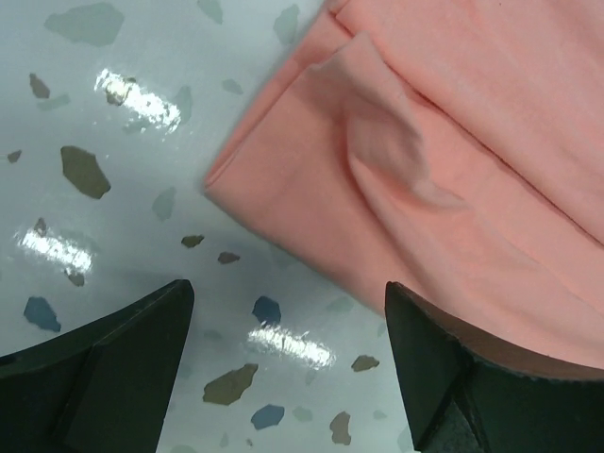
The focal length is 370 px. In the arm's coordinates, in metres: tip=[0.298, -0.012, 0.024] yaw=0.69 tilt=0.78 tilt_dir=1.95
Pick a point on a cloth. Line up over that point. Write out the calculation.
Cloth: pixel (420, 150)
Where the gripper would land: (278, 280)
Error right in the picture ≈ 0.060 m
Error up in the picture ≈ 0.058 m
Picture right, in the arm's axes = (cos(yaw), sin(yaw)) = (cos(0.69), sin(0.69)) = (0.771, 0.637)
Picture up, in the arm's axes = (-sin(yaw), cos(yaw)) = (-0.637, 0.771)
Move = error right × picture right + error up × picture up = 0.060 × (0.771, 0.637) + 0.058 × (-0.637, 0.771) = (0.009, 0.083) m
New position = tip + move = (0.298, -0.012) + (0.009, 0.083) = (0.307, 0.071) m
Distance to move = √(0.009² + 0.083²) = 0.083 m
Lined up to begin with (within 0.02 m)? 0.083 ≥ 0.02, so no
